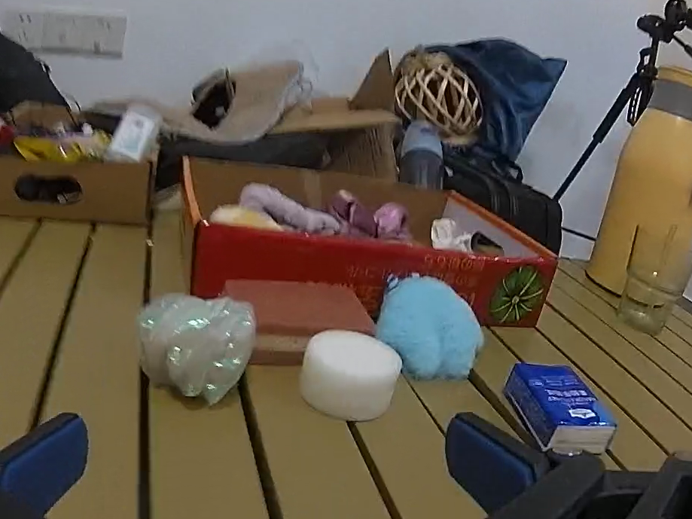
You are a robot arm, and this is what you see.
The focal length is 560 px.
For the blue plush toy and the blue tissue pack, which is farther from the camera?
blue plush toy

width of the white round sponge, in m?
0.058

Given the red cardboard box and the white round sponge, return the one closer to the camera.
white round sponge

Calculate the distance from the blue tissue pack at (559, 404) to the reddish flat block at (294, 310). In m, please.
0.189

